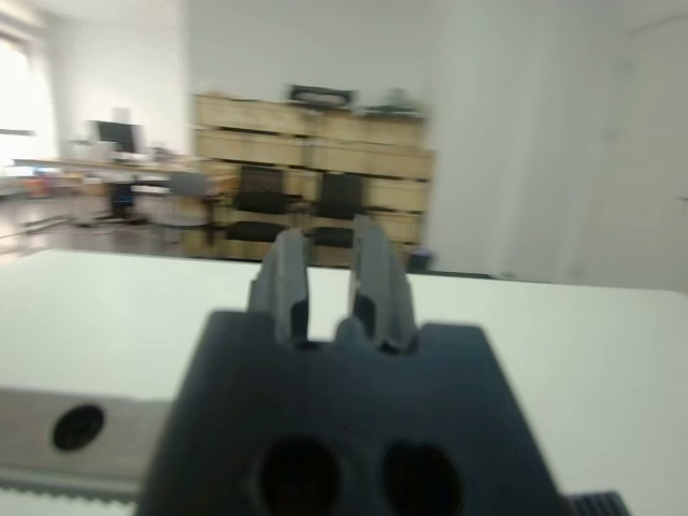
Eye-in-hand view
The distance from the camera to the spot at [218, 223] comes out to 238 centimeters.
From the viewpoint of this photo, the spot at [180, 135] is 366 centimeters away.
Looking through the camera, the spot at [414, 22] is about 268 centimeters away.
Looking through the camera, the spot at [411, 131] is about 279 centimeters away.
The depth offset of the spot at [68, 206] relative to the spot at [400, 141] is 115 centimeters.
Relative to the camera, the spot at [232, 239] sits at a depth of 226 centimeters.
